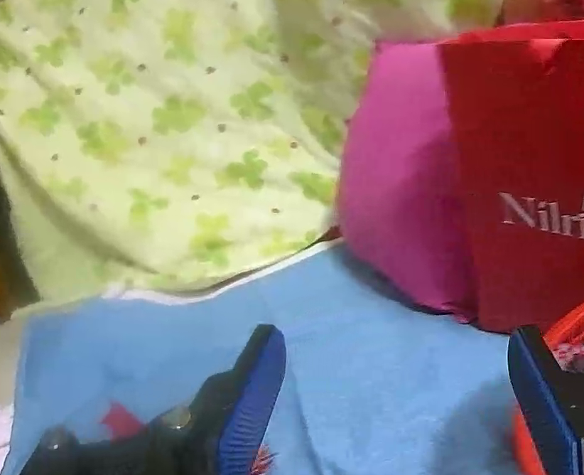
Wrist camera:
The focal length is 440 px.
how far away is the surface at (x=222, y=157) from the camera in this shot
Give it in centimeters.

101.6 centimeters.

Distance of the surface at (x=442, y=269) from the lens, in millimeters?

501 millimeters.

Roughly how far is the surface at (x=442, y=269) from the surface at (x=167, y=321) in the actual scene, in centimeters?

49.4 centimeters.

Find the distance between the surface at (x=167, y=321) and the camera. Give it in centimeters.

75.5 centimeters.

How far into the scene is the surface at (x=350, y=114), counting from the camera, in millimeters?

888 millimeters.

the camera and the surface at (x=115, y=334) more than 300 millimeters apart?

Yep.

